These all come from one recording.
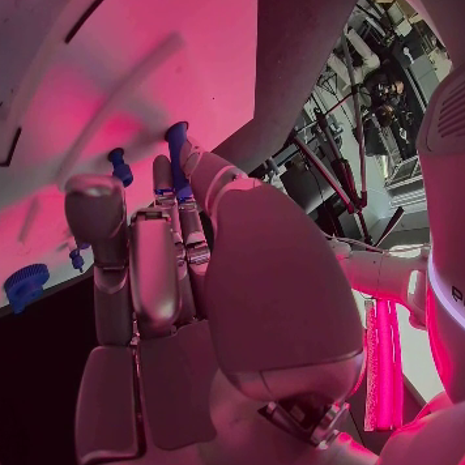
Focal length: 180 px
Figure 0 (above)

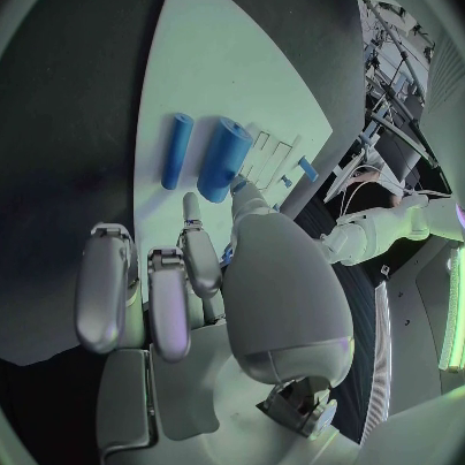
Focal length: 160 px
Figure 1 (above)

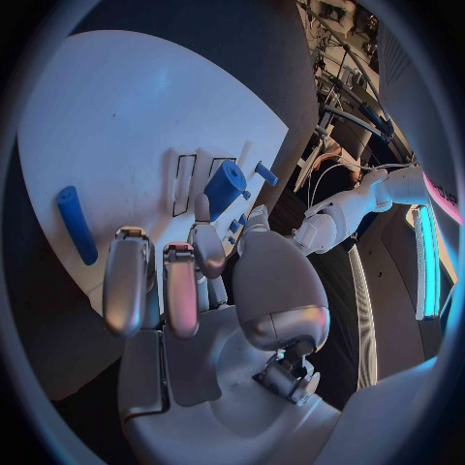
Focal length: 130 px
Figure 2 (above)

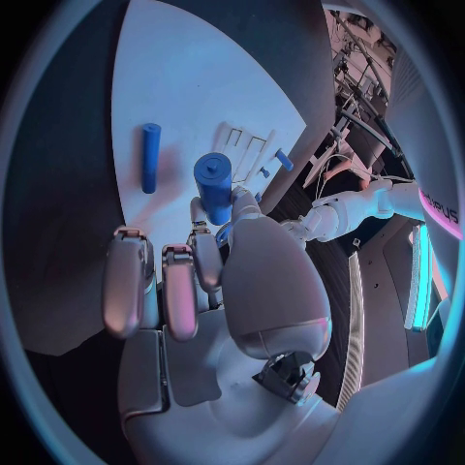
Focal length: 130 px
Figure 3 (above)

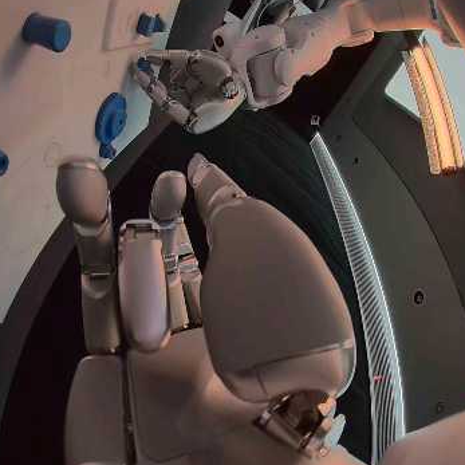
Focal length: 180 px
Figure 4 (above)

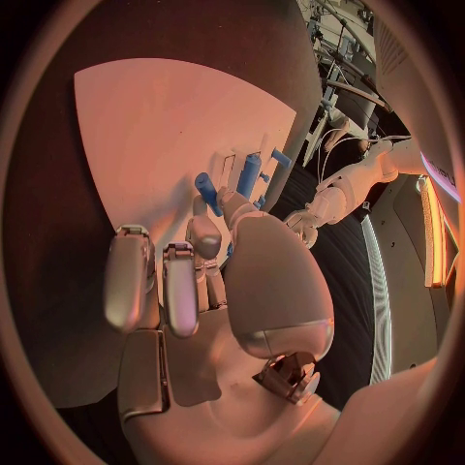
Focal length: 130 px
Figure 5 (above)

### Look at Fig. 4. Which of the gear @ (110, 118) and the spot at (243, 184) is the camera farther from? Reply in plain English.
The spot at (243, 184), I'd say.

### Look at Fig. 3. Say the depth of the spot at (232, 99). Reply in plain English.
It's roughly 11 centimetres from the lens.

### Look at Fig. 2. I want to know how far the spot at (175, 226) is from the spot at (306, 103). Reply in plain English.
Roughly 40 centimetres.

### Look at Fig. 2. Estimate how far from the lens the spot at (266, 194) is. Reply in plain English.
Roughly 44 centimetres.

